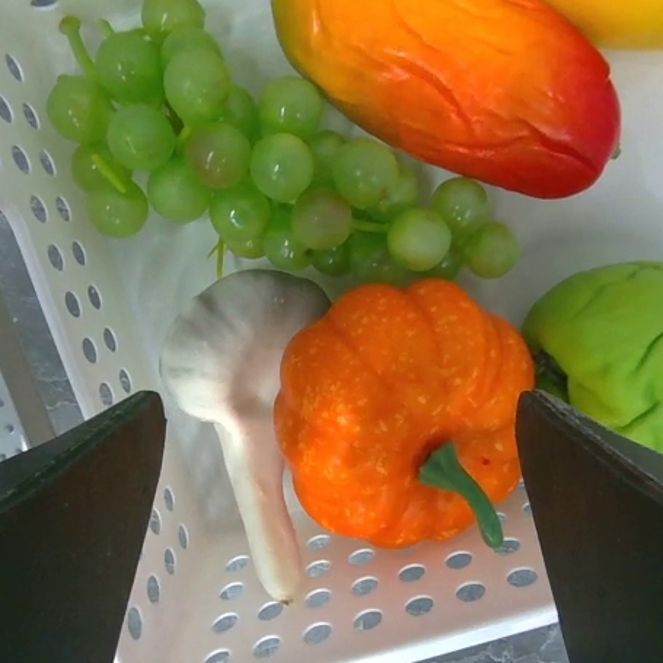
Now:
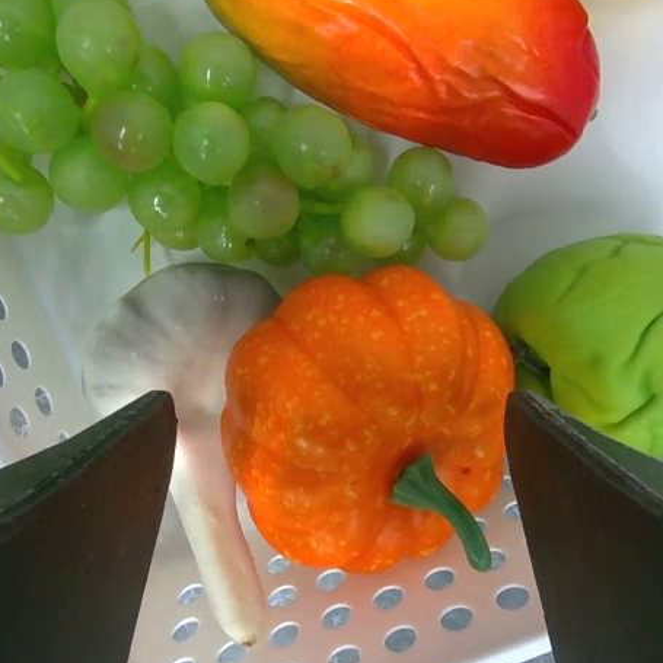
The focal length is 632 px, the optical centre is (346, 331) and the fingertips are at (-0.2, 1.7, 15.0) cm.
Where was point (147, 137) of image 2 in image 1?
[229, 161]
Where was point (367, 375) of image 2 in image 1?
[401, 366]
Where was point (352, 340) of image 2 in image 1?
[389, 336]
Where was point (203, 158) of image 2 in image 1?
[274, 179]
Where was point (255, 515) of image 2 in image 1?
[298, 486]
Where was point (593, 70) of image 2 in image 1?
[614, 115]
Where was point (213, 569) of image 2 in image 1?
[259, 536]
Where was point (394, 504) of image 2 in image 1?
[420, 484]
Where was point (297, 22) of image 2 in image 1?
[358, 70]
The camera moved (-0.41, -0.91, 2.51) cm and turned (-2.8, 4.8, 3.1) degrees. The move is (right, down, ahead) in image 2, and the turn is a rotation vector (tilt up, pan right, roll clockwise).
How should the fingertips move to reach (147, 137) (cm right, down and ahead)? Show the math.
Same point in image 1: (229, 161)
Lens distortion: small
Without the rotation = (229, 161) rotated by (2.8, -4.8, -3.1) degrees = (161, 132)
Disparity in x = 161 - 147 = 14 px
Pixels from centre = 161 - 346 = -185 px
Depth = (focal length * move right - pixels from centre * move ahead) / disparity = (632 * (-0.41) - (-185) * 2.51) / 14 = (-259.12 - (-464.35)) / 14 = 205.23 / 14 = 14.7 cm
Right of the camera = (x - centre x) * depth / focal length = (147 - 346) * 14.7 / 632 = -4.6 cm
Down from the camera = (y - centre y) * depth / focal length = (137 - 331) * 14.7 / 632 = -4.5 cm
Offset = (right, down, depth) - fingertips = (-4.6, -4.5, 14.7) - (-0.2, 1.7, 15.0) = (-4.4, -6.2, -0.3) cm
Between the fingers? no
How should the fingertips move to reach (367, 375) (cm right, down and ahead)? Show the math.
Same point in image 1: (401, 366)
Lens distortion: small
Without the rotation = (401, 366) rotated by (2.8, -4.8, -3.1) degrees = (349, 333)
Disparity in y = 333 - 375 = -42 px
Pixels from centre = 333 - 331 = 2 px
Depth = (focal length * move down - pixels from centre * move ahead) / disparity = (632 * (-0.91) - 2 * 2.51) / (-42) = (-575.12 - 5.02) / (-42) = -580.14 / (-42) = 13.8 cm
Right of the camera = (x - centre x) * depth / focal length = (367 - 346) * 13.8 / 632 = 0.5 cm
Down from the camera = (y - centre y) * depth / focal length = (375 - 331) * 13.8 / 632 = 1.0 cm
Offset = (right, down, depth) - fingertips = (0.5, 1.0, 13.8) - (-0.2, 1.7, 15.0) = (0.7, -0.7, -1.2) cm
Between the fingers? maybe
